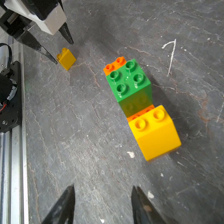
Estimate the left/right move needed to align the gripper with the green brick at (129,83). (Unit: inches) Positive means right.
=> 0.8
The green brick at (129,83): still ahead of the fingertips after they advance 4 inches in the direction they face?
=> No
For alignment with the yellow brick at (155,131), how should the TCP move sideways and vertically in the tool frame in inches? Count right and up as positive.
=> (1.6, 1.2)
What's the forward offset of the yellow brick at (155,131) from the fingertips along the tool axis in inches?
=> 1.1
